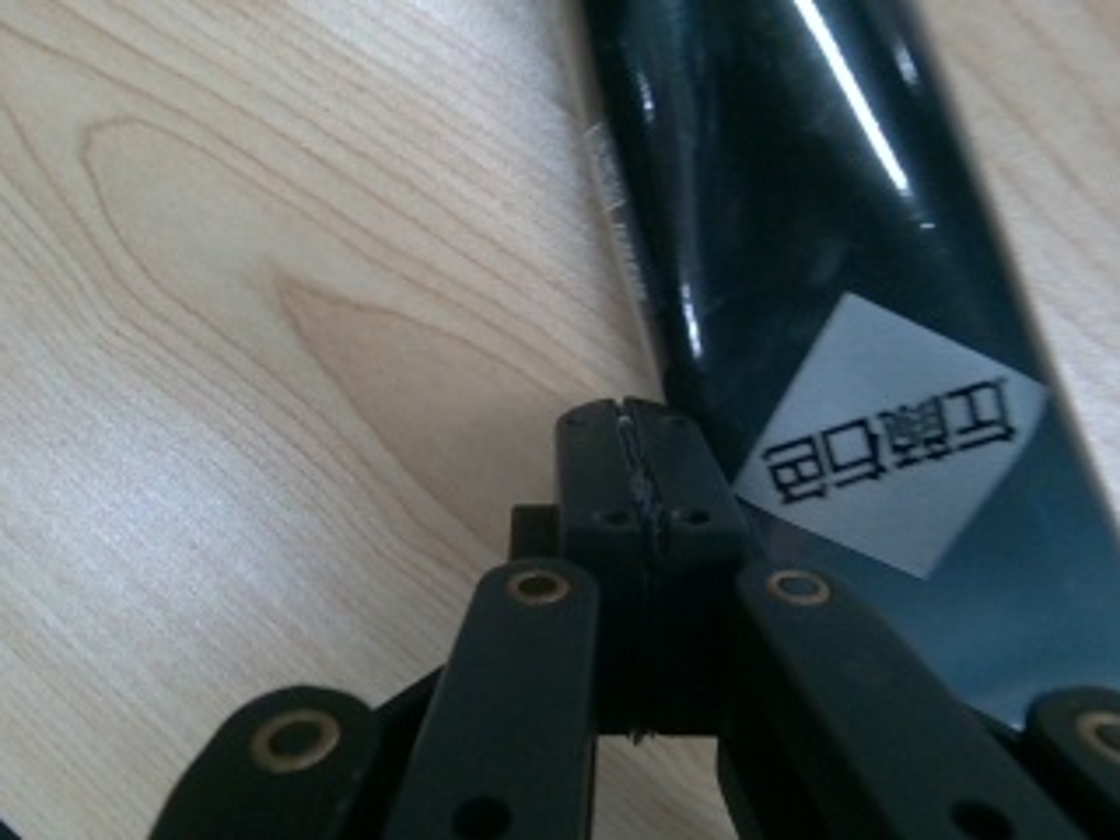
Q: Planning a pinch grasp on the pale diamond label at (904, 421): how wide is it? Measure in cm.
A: 2.9 cm
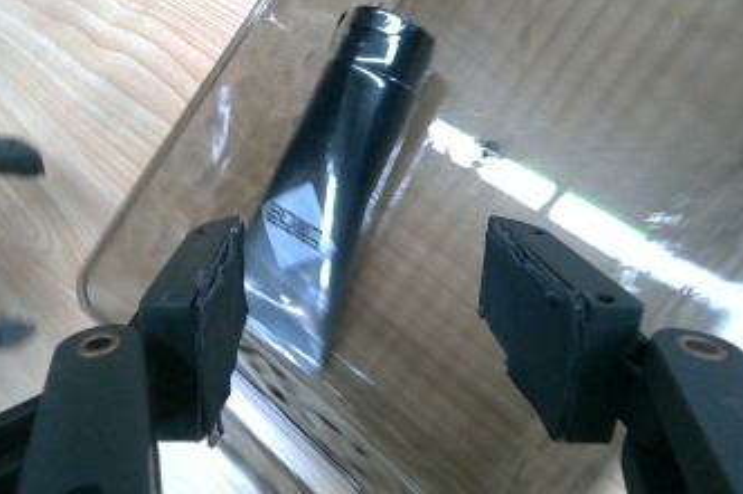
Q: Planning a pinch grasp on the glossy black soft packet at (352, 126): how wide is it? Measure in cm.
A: 3.9 cm
